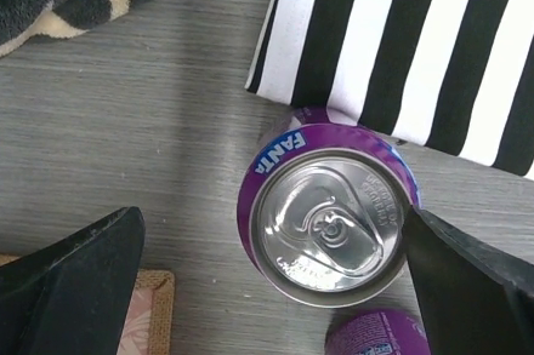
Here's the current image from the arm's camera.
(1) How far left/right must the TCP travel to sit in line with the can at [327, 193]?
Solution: 2 centimeters to the right
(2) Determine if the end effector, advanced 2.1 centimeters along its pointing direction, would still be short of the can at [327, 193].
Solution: nope
